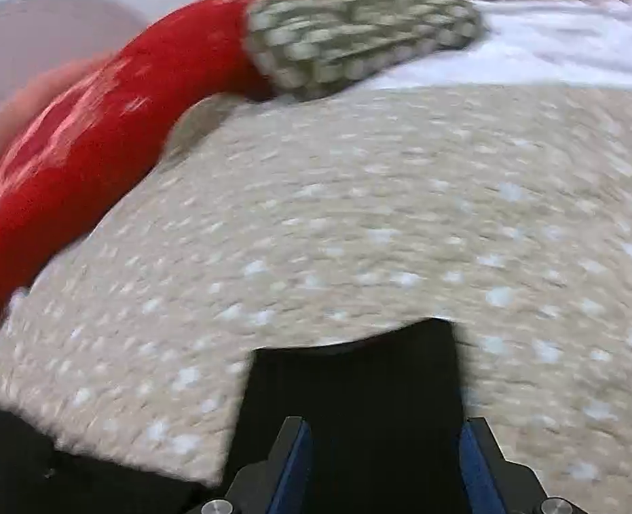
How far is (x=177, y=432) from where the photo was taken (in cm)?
21.4

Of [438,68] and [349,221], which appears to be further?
[438,68]

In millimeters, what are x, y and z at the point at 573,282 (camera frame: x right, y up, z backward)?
(142, -10, -202)

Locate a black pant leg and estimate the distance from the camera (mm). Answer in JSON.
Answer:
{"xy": [367, 384], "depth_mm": 195}

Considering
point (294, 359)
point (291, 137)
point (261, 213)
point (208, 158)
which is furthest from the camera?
point (208, 158)

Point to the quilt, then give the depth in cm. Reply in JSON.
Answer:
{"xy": [510, 220], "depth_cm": 25.7}

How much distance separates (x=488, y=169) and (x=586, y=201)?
0.085 metres

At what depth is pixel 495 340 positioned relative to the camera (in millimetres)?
194

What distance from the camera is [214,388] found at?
0.232 metres

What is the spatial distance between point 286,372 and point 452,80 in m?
0.461

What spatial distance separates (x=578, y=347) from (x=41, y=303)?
49.3 centimetres

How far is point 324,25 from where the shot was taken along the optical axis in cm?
58.0

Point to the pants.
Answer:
(34, 480)

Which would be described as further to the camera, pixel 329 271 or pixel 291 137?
pixel 291 137

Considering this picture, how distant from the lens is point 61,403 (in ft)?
0.885

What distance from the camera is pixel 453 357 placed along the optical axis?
0.626ft

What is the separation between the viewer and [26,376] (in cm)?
31.8

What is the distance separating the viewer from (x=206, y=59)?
1.979 ft

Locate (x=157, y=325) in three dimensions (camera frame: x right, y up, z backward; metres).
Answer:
(-0.121, -0.047, -0.298)

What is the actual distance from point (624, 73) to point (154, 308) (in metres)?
0.633
